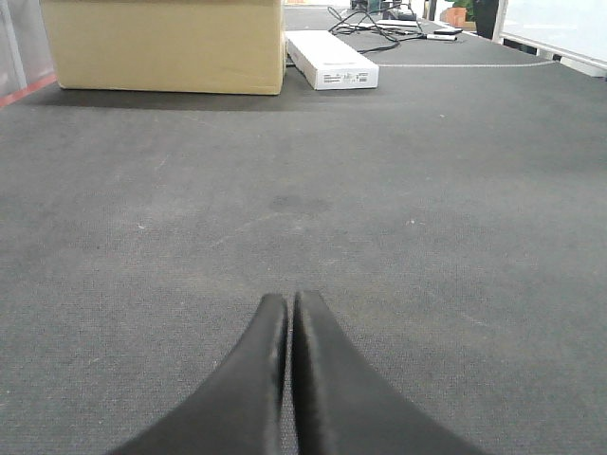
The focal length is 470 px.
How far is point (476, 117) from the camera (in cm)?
84.7
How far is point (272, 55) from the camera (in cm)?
93.4
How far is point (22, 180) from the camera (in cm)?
58.1
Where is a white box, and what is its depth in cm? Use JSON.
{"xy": [332, 65], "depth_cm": 102.3}
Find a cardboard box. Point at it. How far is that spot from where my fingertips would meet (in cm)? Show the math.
Where the fingertips would meet: pixel (292, 323), depth: about 12.0 cm
Cardboard box: pixel (215, 46), depth: about 92.5 cm
Forward = object depth - fingertip depth = 92.5 - 12.0 = 80.5 cm
Right of the fingertips: about -14.9 cm
Down from the fingertips: about -34.5 cm
Straight-line distance = sqrt(forward^2 + right^2 + down^2) = sqrt(80.5^2 + (-14.9)^2 + (-34.5)^2) = 88.8 cm
